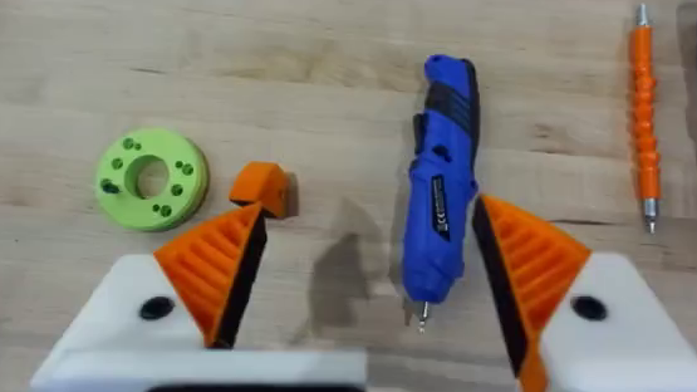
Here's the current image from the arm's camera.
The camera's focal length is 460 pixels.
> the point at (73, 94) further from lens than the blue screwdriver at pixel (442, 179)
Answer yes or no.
Yes
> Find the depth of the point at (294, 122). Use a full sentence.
The photo places the point at (294, 122) at a depth of 414 mm.
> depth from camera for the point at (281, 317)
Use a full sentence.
In this image, the depth of the point at (281, 317) is roughly 383 mm.
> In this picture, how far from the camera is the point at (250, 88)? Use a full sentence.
The distance from the camera to the point at (250, 88) is 422 mm.
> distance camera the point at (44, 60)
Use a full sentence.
Looking through the camera, the point at (44, 60) is about 437 mm away.
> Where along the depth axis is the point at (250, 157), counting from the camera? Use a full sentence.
The point at (250, 157) lies at roughly 410 mm from the camera.
